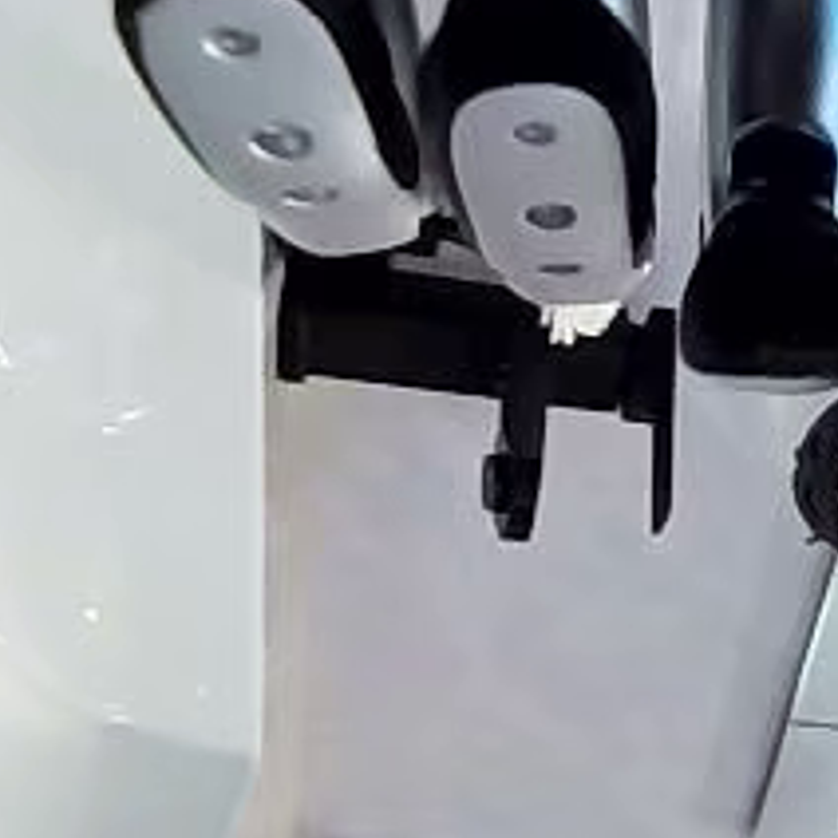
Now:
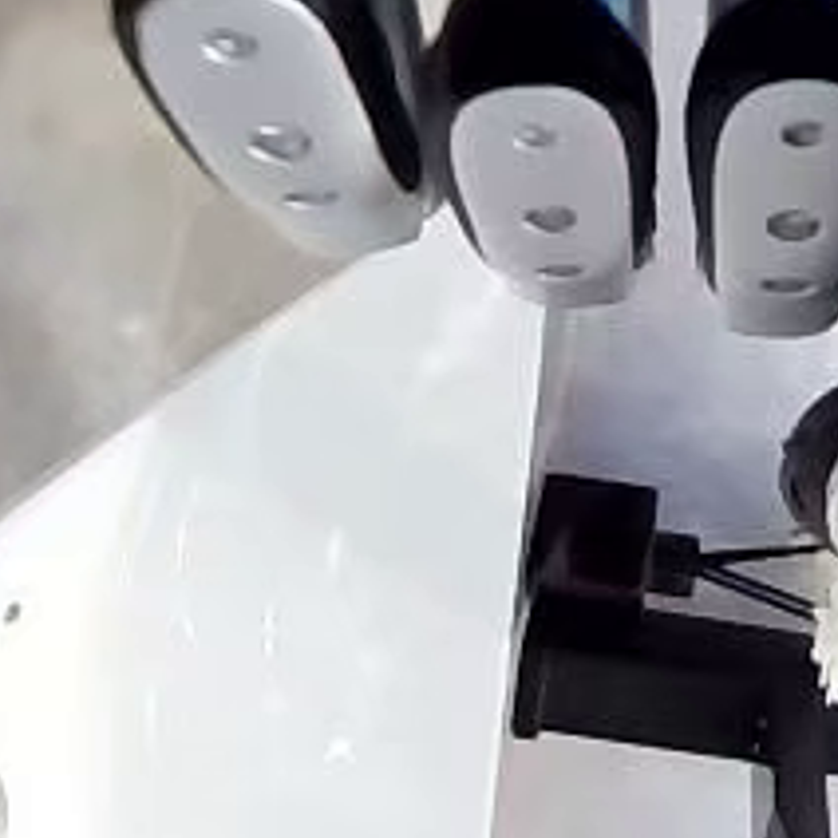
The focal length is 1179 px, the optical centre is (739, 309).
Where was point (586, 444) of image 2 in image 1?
hidden
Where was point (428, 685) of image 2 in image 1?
[180, 328]
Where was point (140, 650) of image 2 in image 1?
out of view
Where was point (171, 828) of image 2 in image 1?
out of view
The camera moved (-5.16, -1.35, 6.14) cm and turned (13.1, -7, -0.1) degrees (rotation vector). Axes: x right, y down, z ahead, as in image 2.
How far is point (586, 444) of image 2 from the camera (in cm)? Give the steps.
In image 1: hidden, so can't triangulate
Depth ≈ 48.3 cm
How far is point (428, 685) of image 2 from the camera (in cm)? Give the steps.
In image 1: (180, 328)
Lens distortion: small
Corrected for the turn = (180, 328) rotated by (-13.1, 7, 0.1) degrees = (334, 595)
Shift in x = 334 - 428 = -94 px
Pixels from centre = 334 - 739 = -405 px
Depth = (focal length · move right - pixels from centre · move ahead) / shift = (1179 · (-5.16) - (-405) · 6.14) / (-94) = (-6083.64 - (-2486.7)) / (-94) = -3596.94 / (-94) = 38.3 cm
